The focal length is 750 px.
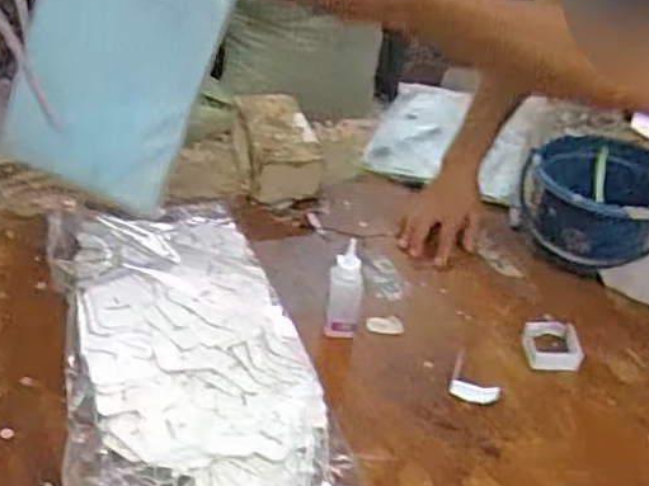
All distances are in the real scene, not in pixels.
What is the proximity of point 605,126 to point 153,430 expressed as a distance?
28.34 inches

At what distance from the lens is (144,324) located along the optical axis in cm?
80.3

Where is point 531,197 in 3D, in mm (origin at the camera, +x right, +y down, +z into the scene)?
(299, -66, 1100)

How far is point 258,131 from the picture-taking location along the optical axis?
1099 mm

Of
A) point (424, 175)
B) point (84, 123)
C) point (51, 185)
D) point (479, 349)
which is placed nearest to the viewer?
point (84, 123)

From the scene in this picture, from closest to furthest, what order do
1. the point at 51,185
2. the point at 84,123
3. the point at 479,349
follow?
the point at 84,123 < the point at 479,349 < the point at 51,185

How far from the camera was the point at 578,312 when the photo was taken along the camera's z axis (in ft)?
3.17

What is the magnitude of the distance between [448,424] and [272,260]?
0.34 m

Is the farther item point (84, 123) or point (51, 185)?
point (51, 185)

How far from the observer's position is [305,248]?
41.18 inches

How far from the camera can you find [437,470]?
29.95 inches

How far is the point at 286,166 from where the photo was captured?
1.09m

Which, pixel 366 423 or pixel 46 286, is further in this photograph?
pixel 46 286

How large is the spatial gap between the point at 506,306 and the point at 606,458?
243mm

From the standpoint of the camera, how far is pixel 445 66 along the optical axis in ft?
6.98

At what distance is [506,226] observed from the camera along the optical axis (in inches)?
45.15

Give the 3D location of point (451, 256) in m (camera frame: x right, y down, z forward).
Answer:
(0.175, 0.019, 1.045)

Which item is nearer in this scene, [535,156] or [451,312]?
[451,312]

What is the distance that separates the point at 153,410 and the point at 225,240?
0.31 metres

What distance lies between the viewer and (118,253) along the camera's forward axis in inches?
35.41

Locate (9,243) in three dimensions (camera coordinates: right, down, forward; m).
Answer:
(-0.416, 0.000, 0.963)

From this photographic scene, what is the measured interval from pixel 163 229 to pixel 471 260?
16.65 inches

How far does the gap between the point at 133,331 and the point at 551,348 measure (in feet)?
1.60
